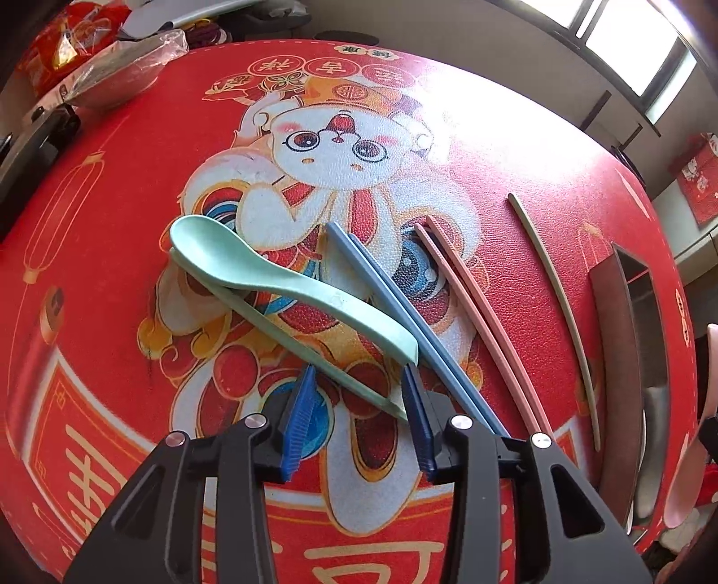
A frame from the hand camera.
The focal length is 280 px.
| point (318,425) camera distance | 120 millimetres. |
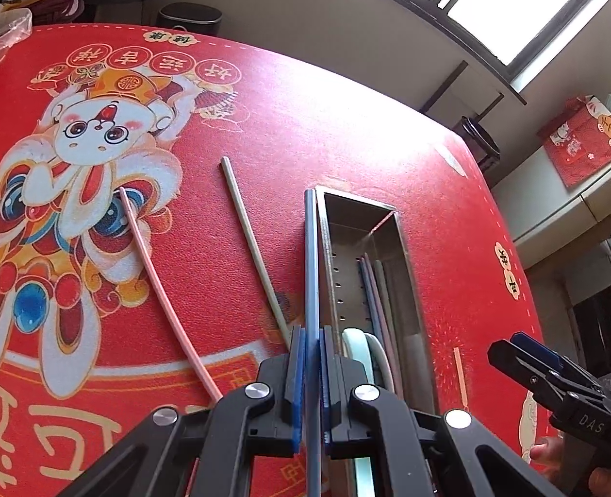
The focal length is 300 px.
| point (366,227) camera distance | 319 millimetres. |
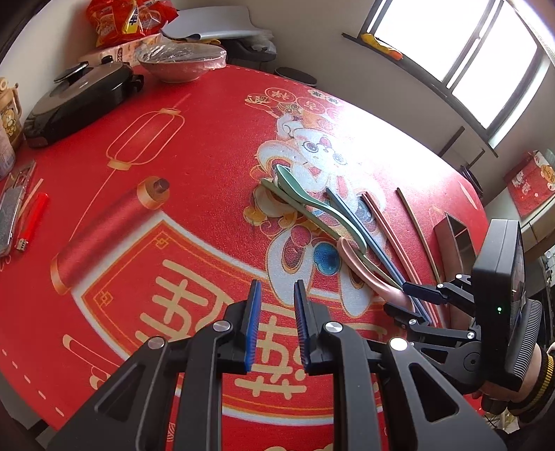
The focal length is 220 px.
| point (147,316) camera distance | 146 millimetres. |
